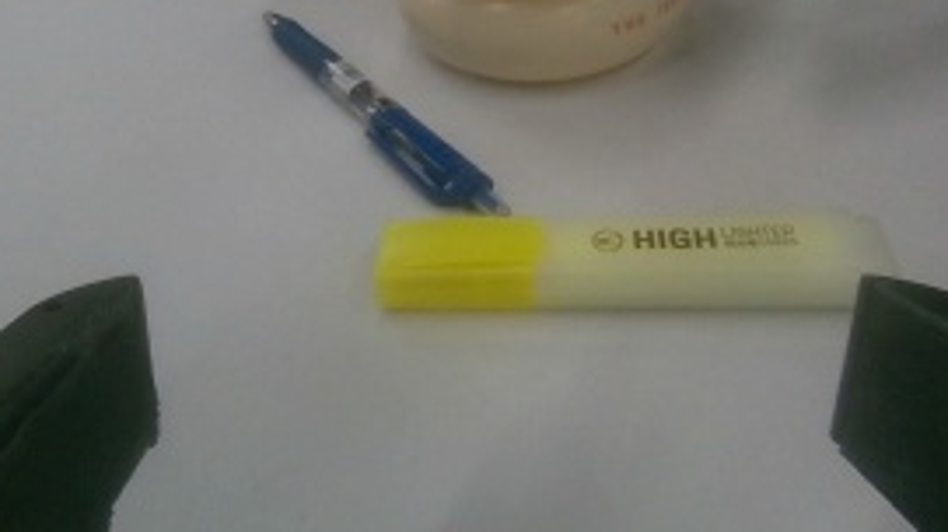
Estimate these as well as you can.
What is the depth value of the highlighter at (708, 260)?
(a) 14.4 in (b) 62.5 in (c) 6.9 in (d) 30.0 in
(c) 6.9 in

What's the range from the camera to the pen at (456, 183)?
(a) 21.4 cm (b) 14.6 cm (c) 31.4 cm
(a) 21.4 cm

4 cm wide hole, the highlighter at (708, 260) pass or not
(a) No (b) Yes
(b) Yes

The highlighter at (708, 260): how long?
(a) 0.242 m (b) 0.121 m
(b) 0.121 m

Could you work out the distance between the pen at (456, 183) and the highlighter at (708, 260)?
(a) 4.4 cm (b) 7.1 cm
(b) 7.1 cm

